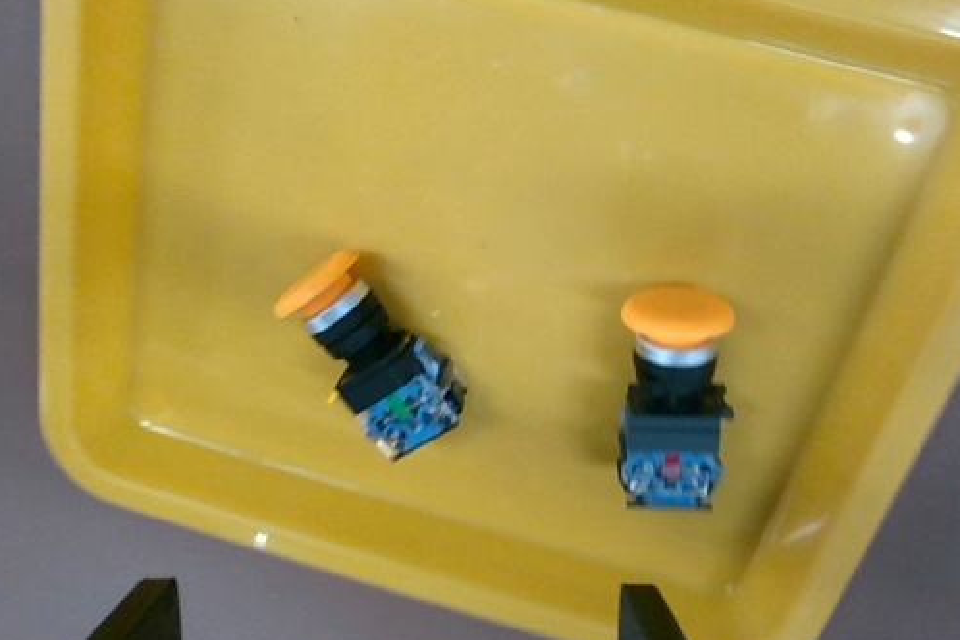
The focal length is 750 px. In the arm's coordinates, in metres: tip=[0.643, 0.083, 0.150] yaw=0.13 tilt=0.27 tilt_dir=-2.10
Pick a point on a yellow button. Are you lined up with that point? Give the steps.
Yellow button: at (675, 317)
Where the gripper would land: (487, 356)
Error right in the image ≈ 0.069 m
Error up in the image ≈ 0.027 m
Image right, in the arm's axes = (cos(yaw), sin(yaw)) = (cos(0.13), sin(0.13)) = (0.992, 0.130)
Image up, in the arm's axes = (-sin(yaw), cos(yaw)) = (-0.130, 0.992)
Move = error right × image right + error up × image up = 0.069 × (0.992, 0.130) + 0.027 × (-0.130, 0.992) = (0.065, 0.036) m
Target = tip + move = (0.643, 0.083) + (0.065, 0.036) = (0.708, 0.119) m
Length of the move = √(0.065² + 0.036²) = 0.074 m
Lined up (within 0.02 m)? 0.074 ≥ 0.02, so no
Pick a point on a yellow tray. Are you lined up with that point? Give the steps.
Yellow tray: at (552, 105)
Where the gripper would land: (487, 356)
Error right in the image ≈ 0.024 m
Error up in the image ≈ 0.098 m
Image right, in the arm's axes = (cos(yaw), sin(yaw)) = (cos(0.13), sin(0.13)) = (0.992, 0.130)
Image up, in the arm's axes = (-sin(yaw), cos(yaw)) = (-0.130, 0.992)
Move = error right × image right + error up × image up = 0.024 × (0.992, 0.130) + 0.098 × (-0.130, 0.992) = (0.011, 0.100) m
Target = tip + move = (0.643, 0.083) + (0.011, 0.100) = (0.654, 0.183) m
Length of the move = √(0.011² + 0.100²) = 0.101 m
Lined up (within 0.02 m)? 0.101 ≥ 0.02, so no
